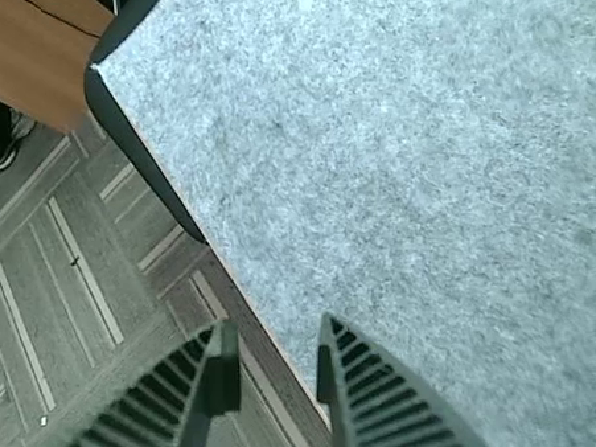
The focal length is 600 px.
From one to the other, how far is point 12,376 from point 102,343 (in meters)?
0.28

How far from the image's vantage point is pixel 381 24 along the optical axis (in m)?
0.35

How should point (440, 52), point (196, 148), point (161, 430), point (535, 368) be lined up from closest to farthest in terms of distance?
point (161, 430) → point (535, 368) → point (440, 52) → point (196, 148)

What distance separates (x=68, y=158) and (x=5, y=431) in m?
0.67

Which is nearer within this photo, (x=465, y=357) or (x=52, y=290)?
(x=465, y=357)

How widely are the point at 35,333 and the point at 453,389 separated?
131.3 centimetres

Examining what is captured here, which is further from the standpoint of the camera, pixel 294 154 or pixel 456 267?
pixel 294 154

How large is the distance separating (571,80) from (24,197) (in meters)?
1.50

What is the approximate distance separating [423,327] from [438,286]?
21mm

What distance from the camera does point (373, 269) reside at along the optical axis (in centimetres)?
31.4

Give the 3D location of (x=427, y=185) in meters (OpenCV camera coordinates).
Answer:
(0.067, -0.019, 0.312)

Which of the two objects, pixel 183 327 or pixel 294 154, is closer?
pixel 294 154

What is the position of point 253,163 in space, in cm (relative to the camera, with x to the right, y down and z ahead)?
(-2.8, -3.7, 36.8)

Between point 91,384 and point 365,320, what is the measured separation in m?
1.10

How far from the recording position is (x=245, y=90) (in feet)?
1.27

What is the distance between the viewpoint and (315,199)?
1.119ft

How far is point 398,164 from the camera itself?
1.060 ft

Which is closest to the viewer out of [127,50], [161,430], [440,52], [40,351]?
[161,430]

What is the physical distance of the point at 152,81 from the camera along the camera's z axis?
428 millimetres

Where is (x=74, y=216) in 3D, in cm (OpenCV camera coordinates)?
(-54.2, -1.8, 142.7)

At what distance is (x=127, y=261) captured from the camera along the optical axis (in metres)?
1.31

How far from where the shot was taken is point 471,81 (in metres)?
0.32

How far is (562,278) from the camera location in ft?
0.89
